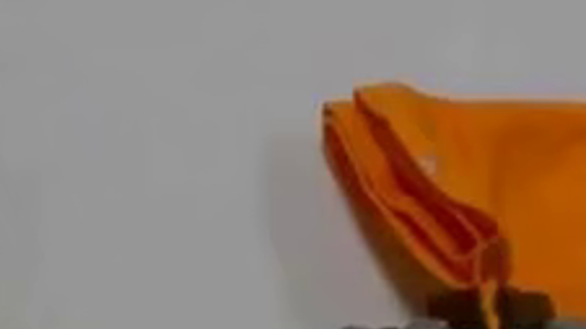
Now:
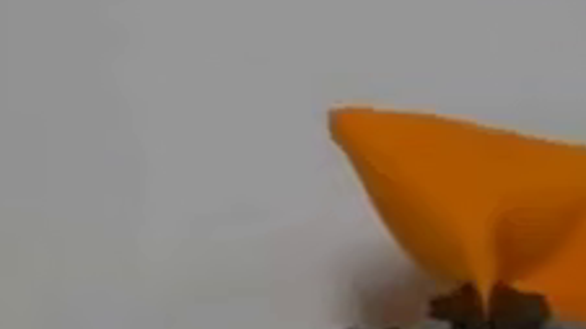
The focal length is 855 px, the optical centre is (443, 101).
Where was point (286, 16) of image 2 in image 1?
out of view
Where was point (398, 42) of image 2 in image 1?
out of view
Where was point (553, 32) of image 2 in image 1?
out of view
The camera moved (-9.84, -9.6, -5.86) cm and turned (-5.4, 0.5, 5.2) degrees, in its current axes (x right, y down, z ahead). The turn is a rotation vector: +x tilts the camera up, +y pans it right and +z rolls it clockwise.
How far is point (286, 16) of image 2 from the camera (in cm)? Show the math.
Same point in image 1: out of view, so can't triangulate
Depth by eye ≈ 40.6 cm
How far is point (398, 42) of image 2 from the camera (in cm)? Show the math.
Same point in image 1: out of view, so can't triangulate
Depth by eye ≈ 40.9 cm
